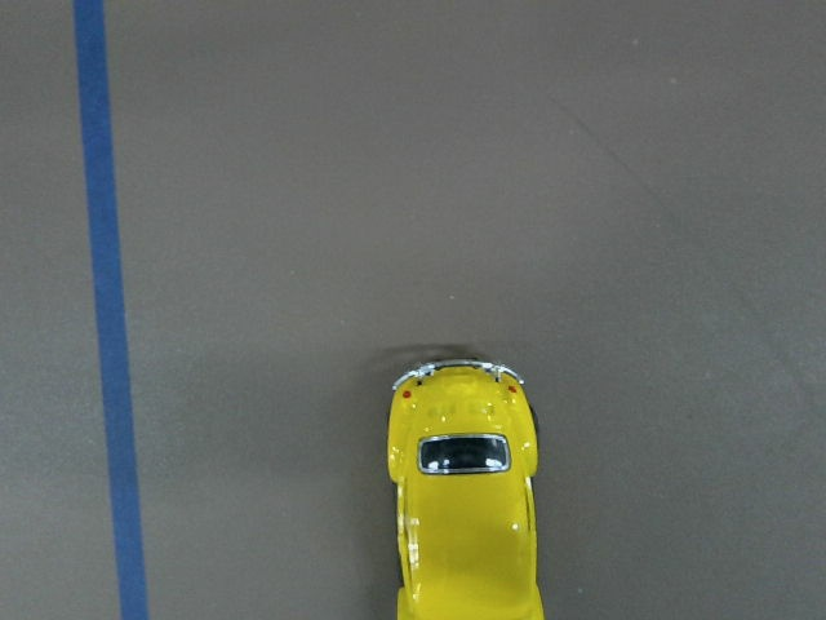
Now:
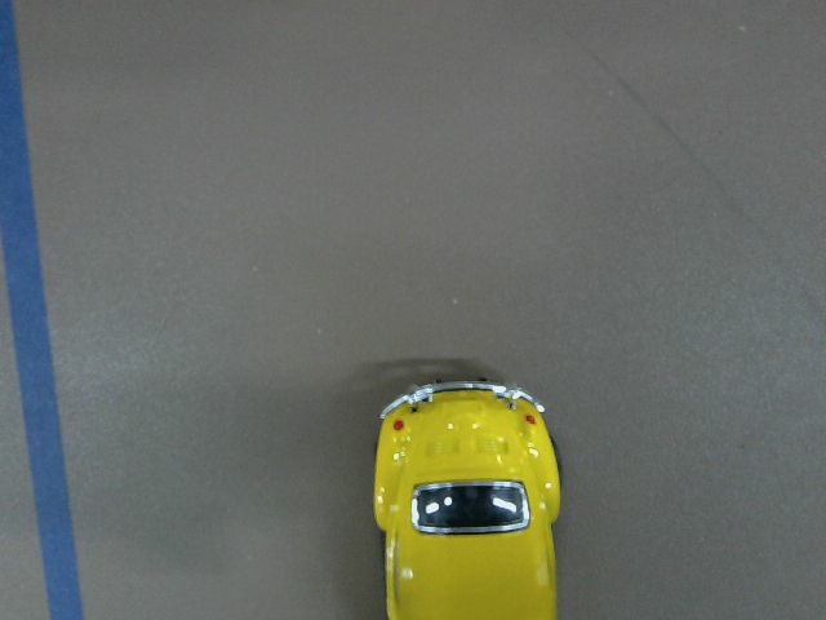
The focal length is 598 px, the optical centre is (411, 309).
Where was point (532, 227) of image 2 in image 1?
[512, 238]
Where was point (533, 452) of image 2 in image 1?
[514, 414]
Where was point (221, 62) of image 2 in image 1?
[267, 112]
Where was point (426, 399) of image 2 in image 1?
[428, 374]
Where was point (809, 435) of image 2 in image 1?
[745, 407]
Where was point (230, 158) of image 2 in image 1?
[273, 185]
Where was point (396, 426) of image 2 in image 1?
[405, 395]
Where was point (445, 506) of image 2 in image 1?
[444, 453]
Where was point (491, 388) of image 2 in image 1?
[480, 364]
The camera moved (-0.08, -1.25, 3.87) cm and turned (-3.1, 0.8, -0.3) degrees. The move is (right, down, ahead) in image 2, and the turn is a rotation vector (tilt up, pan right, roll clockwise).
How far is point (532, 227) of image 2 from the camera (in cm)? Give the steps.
Match in image 1: (512, 238)
Lens distortion: small
Corrected for the turn = (512, 238) rotated by (3.1, -0.8, 0.3) degrees = (505, 206)
Disparity in x = 505 - 532 = -27 px
Pixels from centre = 505 - 411 = 94 px
Depth = (focal length × move right - pixels from centre × move ahead) / disparity = (598 × (-0.08) - 94 × 3.87) / (-27) = (-47.84 - 363.78) / (-27) = -411.62 / (-27) = 15.2 cm
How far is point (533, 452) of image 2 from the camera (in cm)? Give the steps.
Match in image 1: (514, 414)
Lens distortion: small
Corrected for the turn = (514, 414) rotated by (3.1, -0.8, 0.3) degrees = (504, 381)
Disparity in y = 381 - 452 = -71 px
Pixels from centre = 381 - 309 = 72 px
Depth = (focal length × move down - pixels from centre × move ahead) / disparity = (598 × (-1.25) - 72 × 3.87) / (-71) = (-747.5 - 278.64) / (-71) = -1026.14 / (-71) = 14.5 cm
